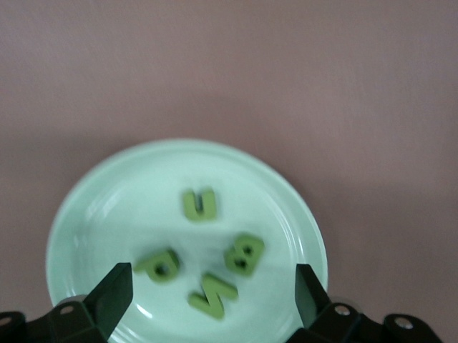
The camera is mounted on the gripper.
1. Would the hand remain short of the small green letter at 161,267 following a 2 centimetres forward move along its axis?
yes
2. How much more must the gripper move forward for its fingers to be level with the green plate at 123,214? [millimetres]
Close to 46 millimetres.
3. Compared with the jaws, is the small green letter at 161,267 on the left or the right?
It's left for the small green letter at 161,267.
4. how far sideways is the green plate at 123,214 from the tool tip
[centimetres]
Something like 7.1 centimetres left.
